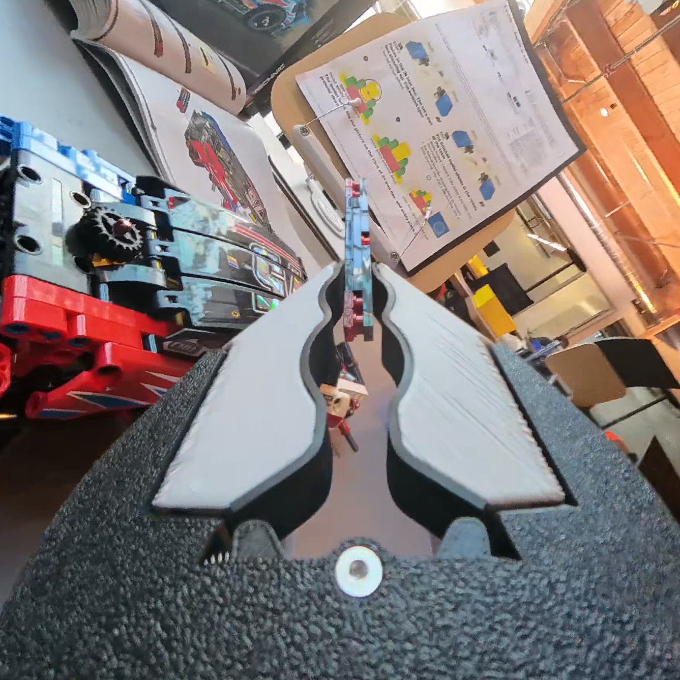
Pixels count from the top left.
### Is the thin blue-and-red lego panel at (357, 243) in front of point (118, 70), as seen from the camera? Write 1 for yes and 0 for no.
1

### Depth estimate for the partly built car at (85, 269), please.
140mm

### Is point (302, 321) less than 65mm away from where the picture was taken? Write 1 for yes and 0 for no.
0

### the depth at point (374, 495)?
313mm

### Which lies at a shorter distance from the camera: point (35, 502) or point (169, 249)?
point (35, 502)

